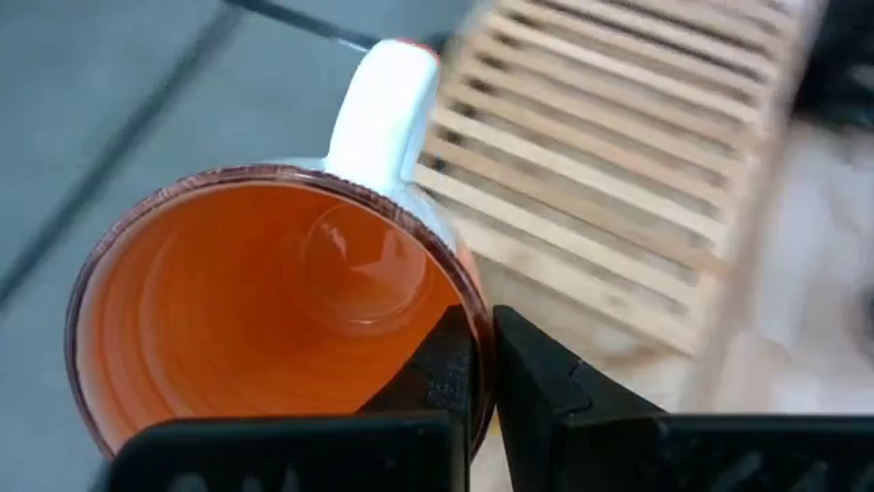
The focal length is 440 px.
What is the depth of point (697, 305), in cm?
28.8
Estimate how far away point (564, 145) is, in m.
0.339
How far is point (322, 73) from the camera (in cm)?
162.4
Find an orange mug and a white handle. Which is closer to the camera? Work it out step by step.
Orange mug: pixel (271, 282), depth ≈ 14.2 cm
White handle: pixel (377, 138), depth ≈ 10.0 cm
Depths: 10.0 < 14.2
Answer: white handle
